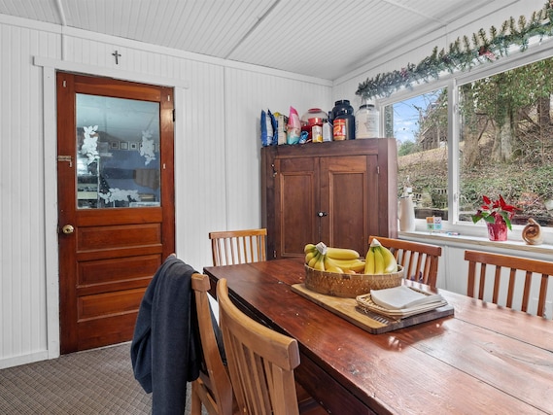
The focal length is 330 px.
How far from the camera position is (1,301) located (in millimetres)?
2313

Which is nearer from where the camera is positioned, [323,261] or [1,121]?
[323,261]

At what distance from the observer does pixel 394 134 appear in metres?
3.28

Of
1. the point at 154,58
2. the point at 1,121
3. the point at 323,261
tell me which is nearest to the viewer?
the point at 323,261

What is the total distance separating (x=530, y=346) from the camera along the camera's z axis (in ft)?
3.13

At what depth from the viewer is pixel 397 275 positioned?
1.35 m

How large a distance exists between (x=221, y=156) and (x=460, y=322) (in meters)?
2.48

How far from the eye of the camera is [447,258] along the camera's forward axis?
2475mm

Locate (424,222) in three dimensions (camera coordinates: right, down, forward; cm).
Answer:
(130, 13, 294)

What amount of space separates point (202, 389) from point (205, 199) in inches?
76.8

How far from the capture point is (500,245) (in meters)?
2.18

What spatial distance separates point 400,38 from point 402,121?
73 cm

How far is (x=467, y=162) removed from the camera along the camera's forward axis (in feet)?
8.62

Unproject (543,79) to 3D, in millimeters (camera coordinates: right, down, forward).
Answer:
(1744, -838, 2200)

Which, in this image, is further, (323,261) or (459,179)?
(459,179)

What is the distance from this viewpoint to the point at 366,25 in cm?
261

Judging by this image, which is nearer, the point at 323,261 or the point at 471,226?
the point at 323,261

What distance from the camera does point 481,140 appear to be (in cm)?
254

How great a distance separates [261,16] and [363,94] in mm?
1337

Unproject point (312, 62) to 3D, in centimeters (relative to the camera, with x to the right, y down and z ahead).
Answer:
(35, -143, 328)

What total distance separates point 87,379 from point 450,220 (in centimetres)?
293

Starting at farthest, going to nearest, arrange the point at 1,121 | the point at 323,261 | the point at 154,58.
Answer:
the point at 154,58 → the point at 1,121 → the point at 323,261

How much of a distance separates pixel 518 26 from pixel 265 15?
167cm
